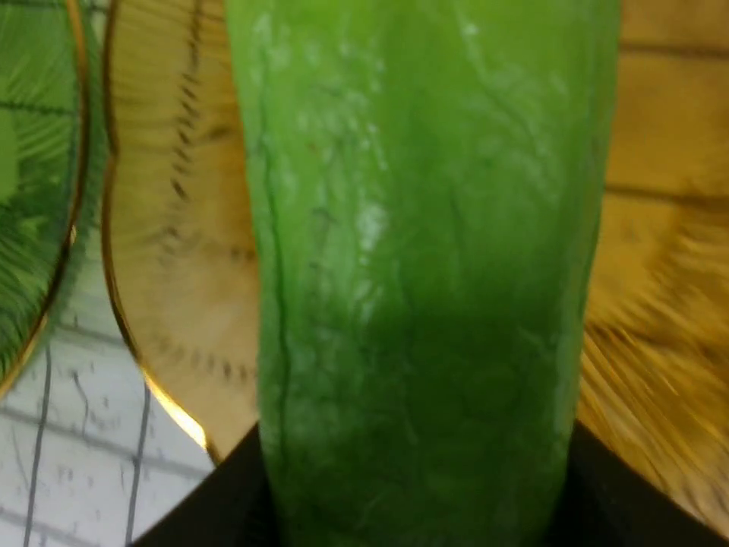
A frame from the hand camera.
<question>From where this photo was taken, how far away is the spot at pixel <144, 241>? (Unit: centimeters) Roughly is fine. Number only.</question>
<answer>22</answer>
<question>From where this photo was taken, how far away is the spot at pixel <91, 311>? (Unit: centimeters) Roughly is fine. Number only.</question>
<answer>26</answer>
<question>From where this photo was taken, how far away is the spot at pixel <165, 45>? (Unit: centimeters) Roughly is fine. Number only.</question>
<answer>22</answer>
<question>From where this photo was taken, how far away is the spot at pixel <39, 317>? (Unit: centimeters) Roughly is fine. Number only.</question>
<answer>26</answer>
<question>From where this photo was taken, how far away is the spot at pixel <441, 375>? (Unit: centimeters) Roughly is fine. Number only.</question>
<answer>8</answer>
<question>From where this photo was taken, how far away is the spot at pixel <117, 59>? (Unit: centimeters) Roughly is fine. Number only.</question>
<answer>22</answer>
